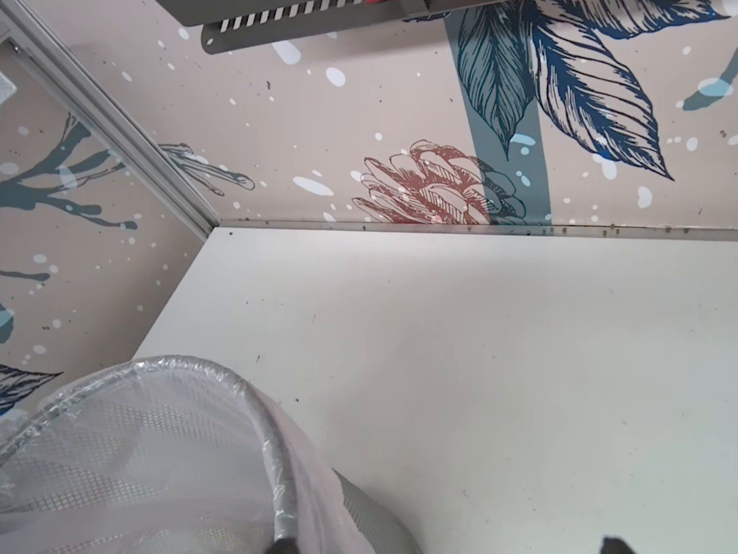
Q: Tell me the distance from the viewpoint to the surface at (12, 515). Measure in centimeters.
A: 29.0 cm.
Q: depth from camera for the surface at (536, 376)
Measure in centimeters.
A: 44.4 cm.
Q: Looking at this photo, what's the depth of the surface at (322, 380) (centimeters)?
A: 56.3 cm.
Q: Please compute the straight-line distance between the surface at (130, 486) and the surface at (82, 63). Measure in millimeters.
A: 602 mm.
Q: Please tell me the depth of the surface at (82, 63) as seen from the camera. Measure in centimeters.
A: 71.2 cm.
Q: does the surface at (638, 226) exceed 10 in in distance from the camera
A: Yes.
